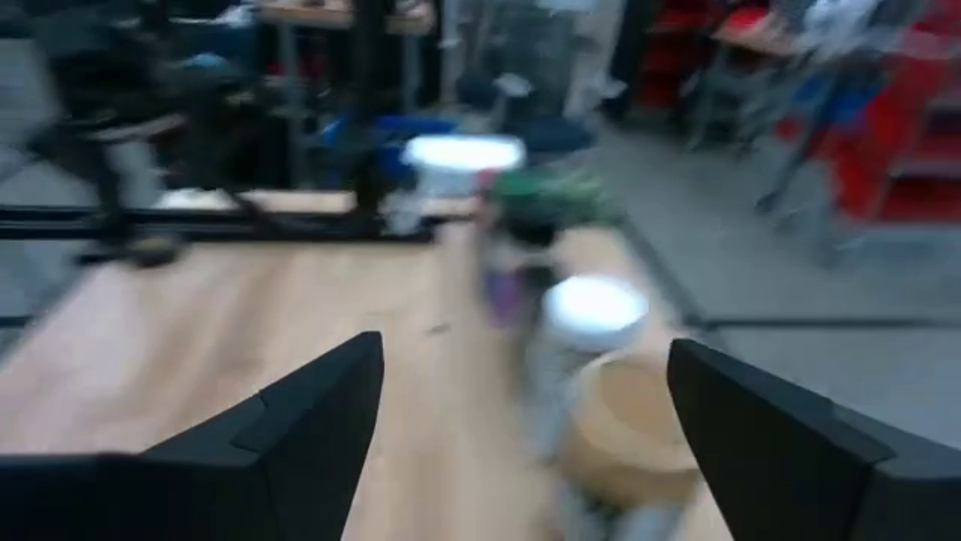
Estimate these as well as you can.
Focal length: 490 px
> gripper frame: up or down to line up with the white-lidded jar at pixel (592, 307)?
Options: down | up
down
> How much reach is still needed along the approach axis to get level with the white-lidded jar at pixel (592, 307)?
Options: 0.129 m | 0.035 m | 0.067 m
0.129 m
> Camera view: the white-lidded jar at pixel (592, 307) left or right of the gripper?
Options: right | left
right
